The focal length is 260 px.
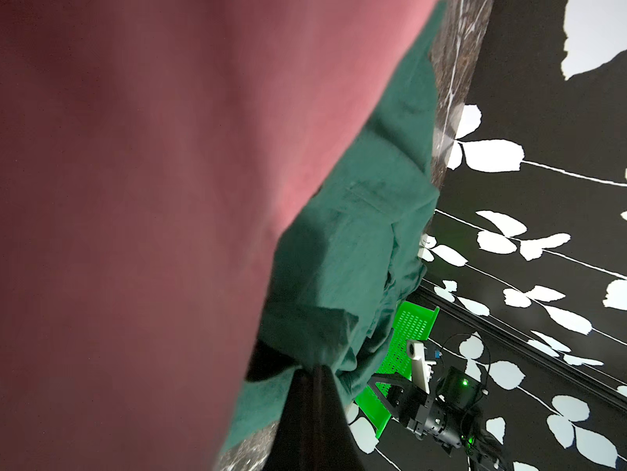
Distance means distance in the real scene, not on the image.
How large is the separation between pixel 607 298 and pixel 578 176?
307 mm

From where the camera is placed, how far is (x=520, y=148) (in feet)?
1.371

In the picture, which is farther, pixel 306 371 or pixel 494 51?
pixel 494 51

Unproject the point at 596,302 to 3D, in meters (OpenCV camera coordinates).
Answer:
(0.593, 0.130, 0.567)

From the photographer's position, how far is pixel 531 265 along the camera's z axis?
59.7 centimetres

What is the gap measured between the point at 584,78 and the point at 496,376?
2.799 ft

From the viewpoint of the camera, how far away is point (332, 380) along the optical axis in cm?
8.5

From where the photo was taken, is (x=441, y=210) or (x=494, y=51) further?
(x=441, y=210)

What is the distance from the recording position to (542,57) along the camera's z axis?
318 mm

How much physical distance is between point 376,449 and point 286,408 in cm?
98.9

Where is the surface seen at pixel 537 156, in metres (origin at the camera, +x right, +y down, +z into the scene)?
(0.347, -0.115, 0.413)

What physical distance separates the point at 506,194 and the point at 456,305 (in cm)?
56.0

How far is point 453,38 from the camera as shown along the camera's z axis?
8.79 inches

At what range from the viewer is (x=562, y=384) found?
2.680ft

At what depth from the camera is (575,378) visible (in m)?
0.804

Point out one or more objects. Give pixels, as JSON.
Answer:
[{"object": "cloth", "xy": [348, 261]}, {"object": "pink shirt", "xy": [120, 204]}]

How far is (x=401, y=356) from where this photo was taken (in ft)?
2.398

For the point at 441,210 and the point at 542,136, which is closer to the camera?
the point at 542,136
